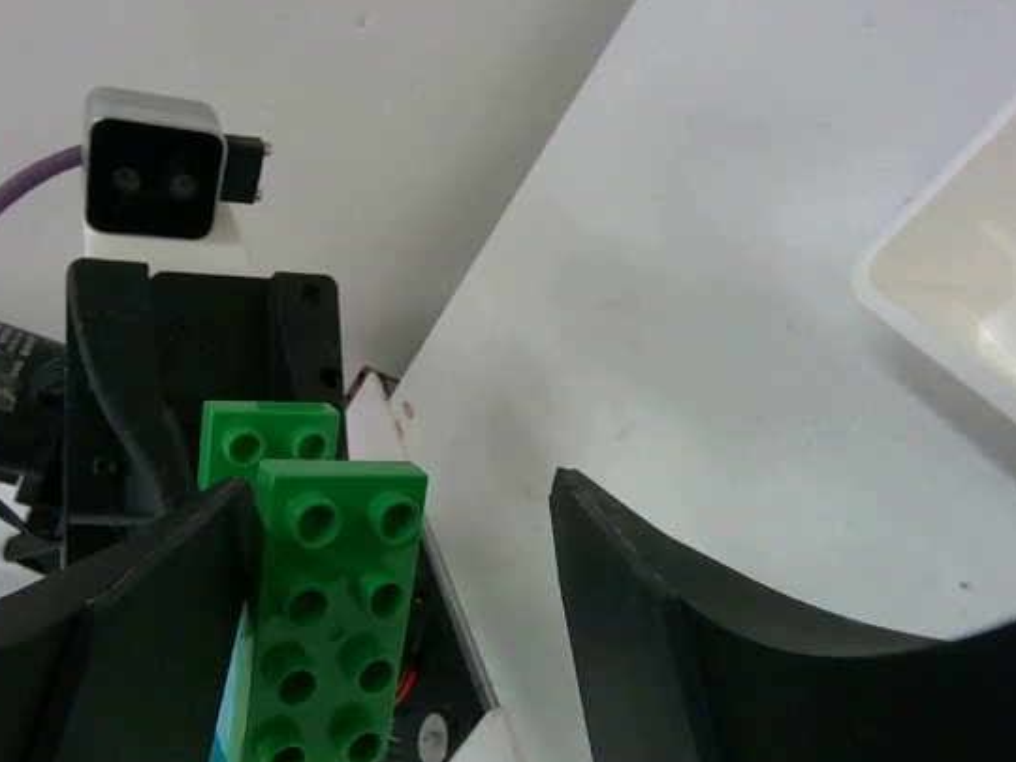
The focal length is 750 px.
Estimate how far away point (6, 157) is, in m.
0.590
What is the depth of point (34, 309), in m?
0.659
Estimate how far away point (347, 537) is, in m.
0.137
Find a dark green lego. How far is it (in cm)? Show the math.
Location: (318, 657)
Edges: (251, 617), (402, 632)
Size in pixels = sqrt((402 - 251)^2 + (632 - 617)^2) = 152 px
Real size: about 3.0 cm
Distance = focal length * real size / size in pixels = 750 * 3.0 / 152 = 14.8 cm
